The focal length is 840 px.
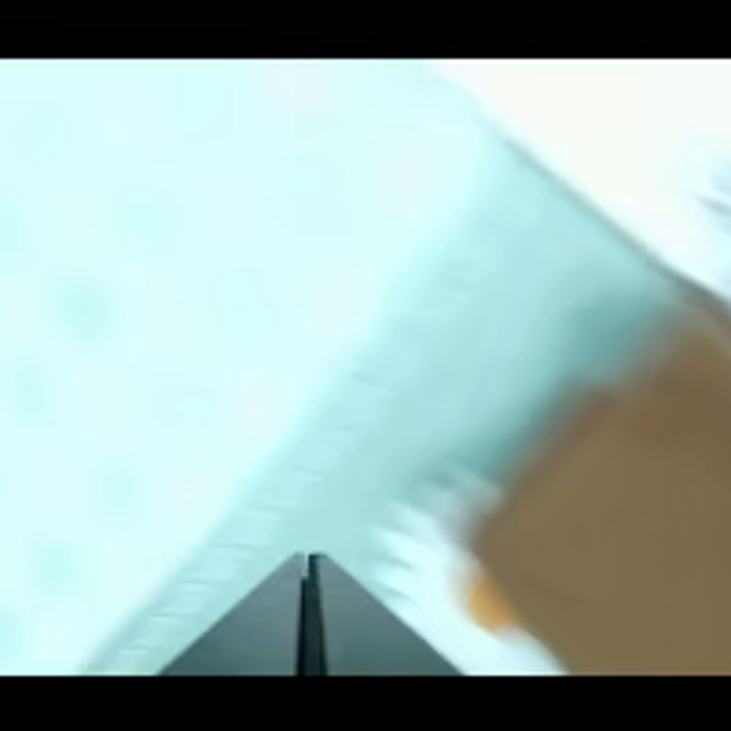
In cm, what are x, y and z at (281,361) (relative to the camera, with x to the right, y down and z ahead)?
(-5.1, -0.2, 51.1)

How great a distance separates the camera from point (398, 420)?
19.28 inches

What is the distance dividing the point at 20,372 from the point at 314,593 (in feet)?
1.514

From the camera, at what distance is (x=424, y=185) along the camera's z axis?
18.85 inches

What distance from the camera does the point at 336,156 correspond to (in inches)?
19.37

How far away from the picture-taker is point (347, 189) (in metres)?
0.492

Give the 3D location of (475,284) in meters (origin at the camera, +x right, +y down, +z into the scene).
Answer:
(0.060, -0.044, 0.474)

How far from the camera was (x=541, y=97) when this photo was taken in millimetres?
463

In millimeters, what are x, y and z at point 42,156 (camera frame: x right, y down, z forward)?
(-212, -138, 548)

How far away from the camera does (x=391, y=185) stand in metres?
0.484

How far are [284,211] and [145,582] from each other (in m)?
0.260

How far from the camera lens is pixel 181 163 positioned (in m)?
0.520

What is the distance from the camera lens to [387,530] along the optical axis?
1.619 ft

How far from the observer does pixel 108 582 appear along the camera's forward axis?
555mm

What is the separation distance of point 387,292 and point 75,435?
9.38 inches

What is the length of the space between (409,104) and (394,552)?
255 mm

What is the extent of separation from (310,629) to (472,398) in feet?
1.019

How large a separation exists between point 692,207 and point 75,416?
0.394 m
